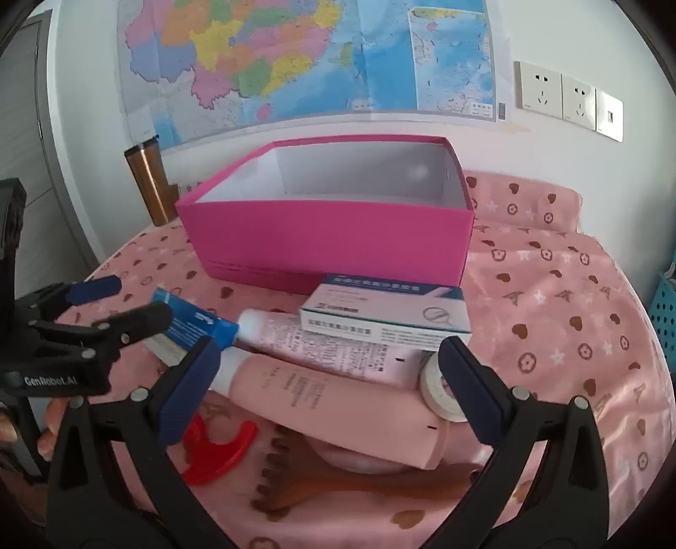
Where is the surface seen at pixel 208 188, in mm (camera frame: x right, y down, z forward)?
(-150, -97, 295)

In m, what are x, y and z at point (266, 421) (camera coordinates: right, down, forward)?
(-0.043, 0.111, 0.158)

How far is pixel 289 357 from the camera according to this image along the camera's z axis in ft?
0.631

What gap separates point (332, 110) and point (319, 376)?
0.402 metres

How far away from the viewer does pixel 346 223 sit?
0.619 feet

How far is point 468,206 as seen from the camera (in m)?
0.171

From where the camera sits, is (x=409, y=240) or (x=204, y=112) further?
(x=204, y=112)

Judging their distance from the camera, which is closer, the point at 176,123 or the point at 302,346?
the point at 302,346

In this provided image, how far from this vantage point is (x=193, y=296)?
11.11 inches

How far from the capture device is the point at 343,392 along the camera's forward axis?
0.153 meters

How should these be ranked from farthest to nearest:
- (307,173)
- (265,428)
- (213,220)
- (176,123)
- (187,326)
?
(176,123) → (307,173) → (213,220) → (187,326) → (265,428)

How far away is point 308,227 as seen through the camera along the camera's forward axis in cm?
20.3

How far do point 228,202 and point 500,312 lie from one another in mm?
270

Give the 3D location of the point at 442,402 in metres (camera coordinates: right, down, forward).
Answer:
(0.074, 0.088, 0.139)

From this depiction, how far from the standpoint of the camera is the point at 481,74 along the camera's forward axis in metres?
0.264

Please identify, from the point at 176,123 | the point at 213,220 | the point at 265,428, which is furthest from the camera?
the point at 176,123

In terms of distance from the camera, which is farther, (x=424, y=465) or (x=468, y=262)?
(x=468, y=262)

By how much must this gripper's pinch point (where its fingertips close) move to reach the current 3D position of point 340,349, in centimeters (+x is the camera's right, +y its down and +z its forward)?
(0.8, 2.4, 5.2)

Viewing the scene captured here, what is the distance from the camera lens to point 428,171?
359mm

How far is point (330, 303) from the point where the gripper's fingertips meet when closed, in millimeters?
55

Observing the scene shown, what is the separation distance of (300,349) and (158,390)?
13.2 centimetres

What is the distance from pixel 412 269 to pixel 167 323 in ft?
0.581

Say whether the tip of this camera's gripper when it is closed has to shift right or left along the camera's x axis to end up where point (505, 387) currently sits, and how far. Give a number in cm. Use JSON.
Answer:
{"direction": "right", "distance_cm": 5.9}

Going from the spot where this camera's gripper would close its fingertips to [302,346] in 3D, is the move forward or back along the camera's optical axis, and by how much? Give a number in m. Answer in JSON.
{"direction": "forward", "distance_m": 0.058}

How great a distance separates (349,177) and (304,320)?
30.1 centimetres

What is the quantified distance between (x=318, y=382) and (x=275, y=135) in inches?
17.23

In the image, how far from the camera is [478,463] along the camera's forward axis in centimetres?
10.6
